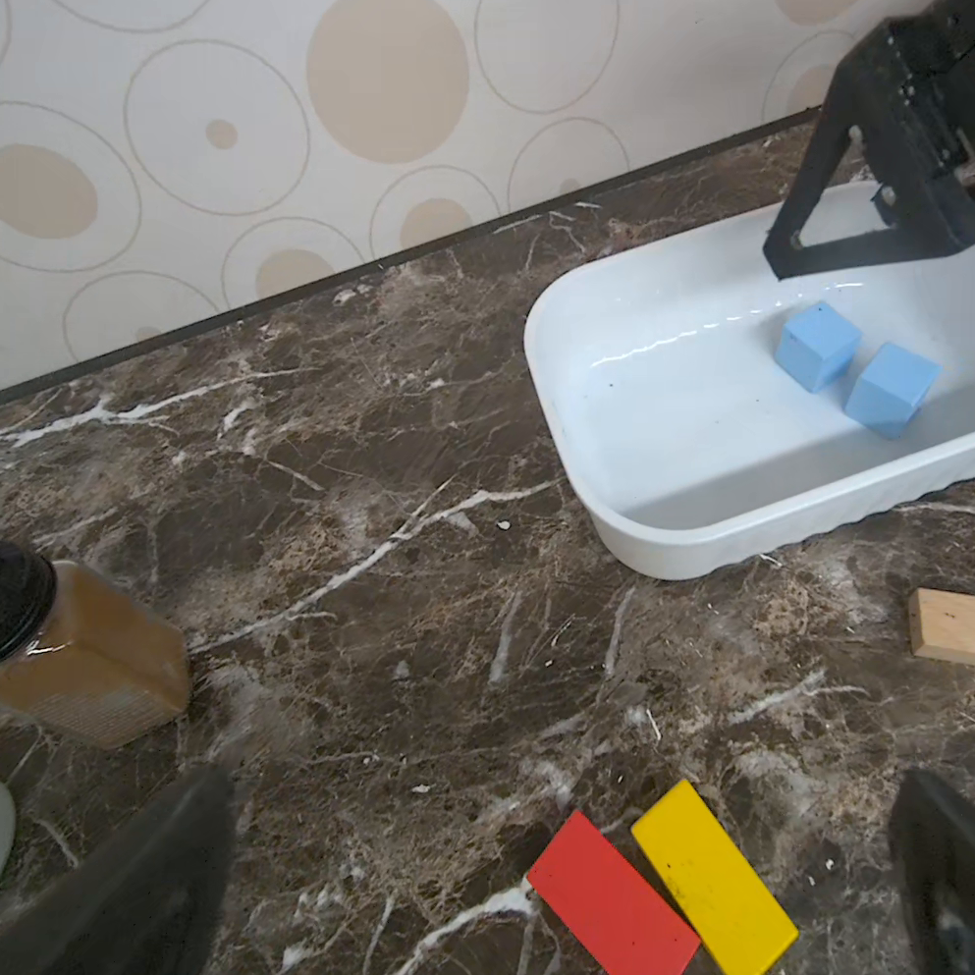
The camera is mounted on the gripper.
- Which way, left or right, should the cube at <821, 339> be pushed, as seen from the camera, to bring it to the middle of the picture?
1) left 2) right
- 1
- In a left-to-right scan of the image, is the white tub at <717, 465> met before or after the midpoint?
1) before 2) after
- 2
- Which side of the jar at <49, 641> needs a block so the cube at <821, 339> can't slide sideways into it, right or left, from the camera's view?
1) right 2) left
- 1
- Moving the jar which way, right or left, would make it less off-centre in the picture?
1) left 2) right
- 2
- Which half of the photo, right or left, would you crop off to get rid of the part of the white tub at <717, 465>?
1) left 2) right
- 2
- Judging sizes from this photo as if everything were the same distance away, would you overestimate or underestimate the size of the cube at <821, 339> relative to the jar?
1) overestimate 2) underestimate
- 2
